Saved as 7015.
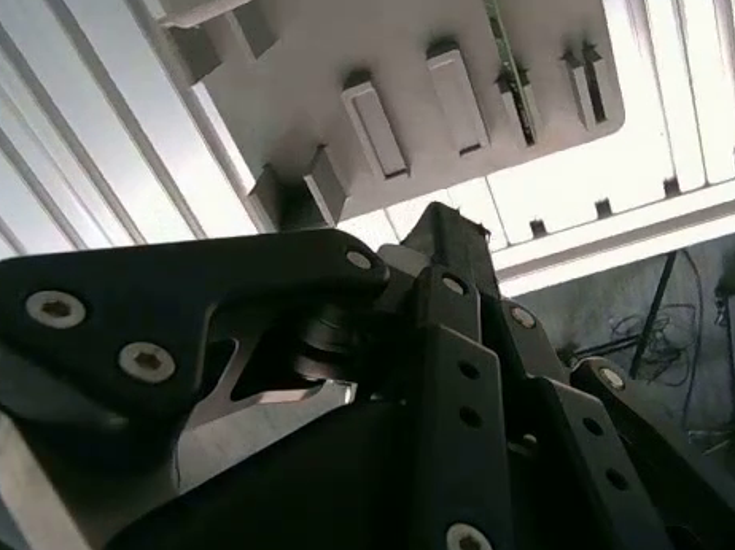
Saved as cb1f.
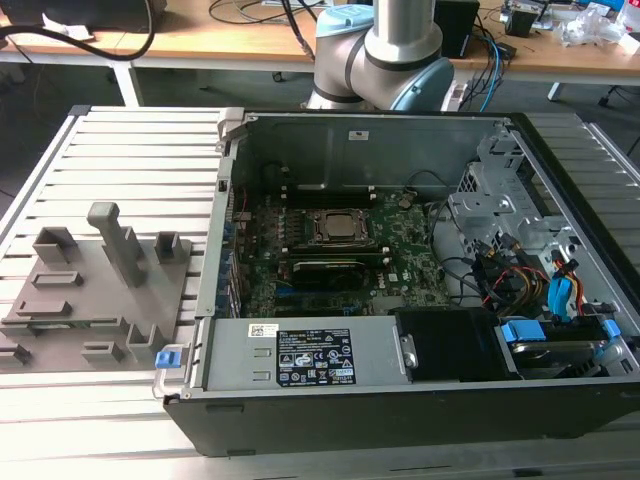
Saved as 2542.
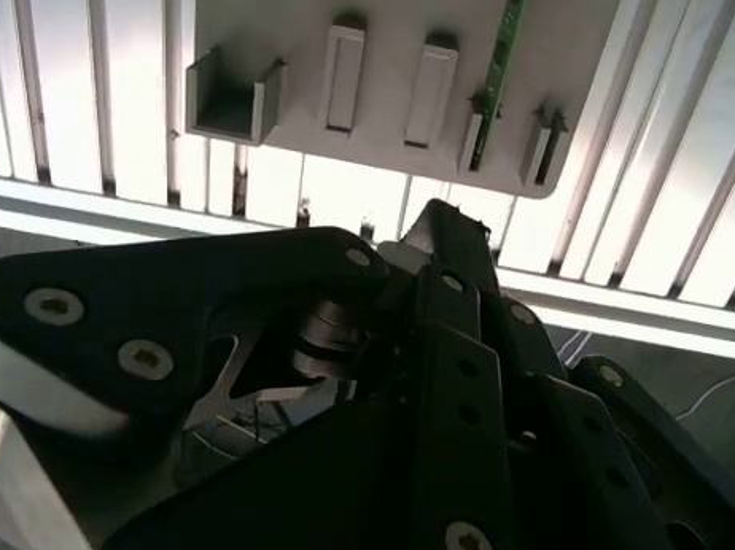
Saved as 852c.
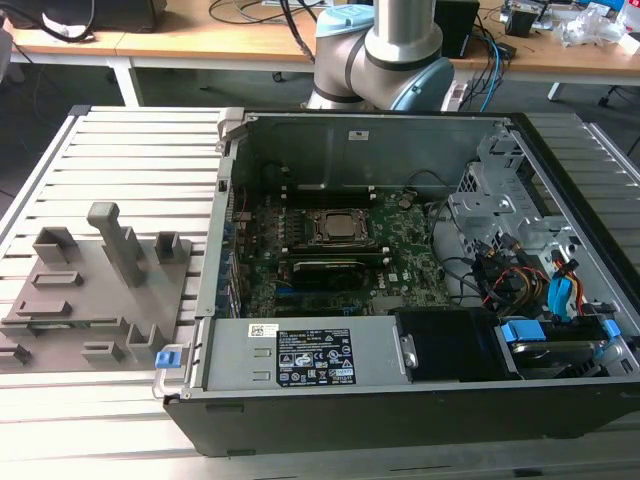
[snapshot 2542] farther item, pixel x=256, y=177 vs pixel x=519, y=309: Pixel x=256, y=177
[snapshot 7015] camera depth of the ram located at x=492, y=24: 0.307 m
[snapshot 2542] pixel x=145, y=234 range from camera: 0.408 m
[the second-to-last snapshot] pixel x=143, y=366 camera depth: 0.076 m
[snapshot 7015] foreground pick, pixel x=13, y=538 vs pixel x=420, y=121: Pixel x=13, y=538
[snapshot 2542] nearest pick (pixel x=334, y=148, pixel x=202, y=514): Pixel x=202, y=514
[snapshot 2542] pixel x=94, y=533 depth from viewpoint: 0.068 m
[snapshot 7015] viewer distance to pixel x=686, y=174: 0.349 m
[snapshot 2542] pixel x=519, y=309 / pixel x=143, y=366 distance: 0.081 m
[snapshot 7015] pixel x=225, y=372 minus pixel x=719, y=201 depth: -0.254 m
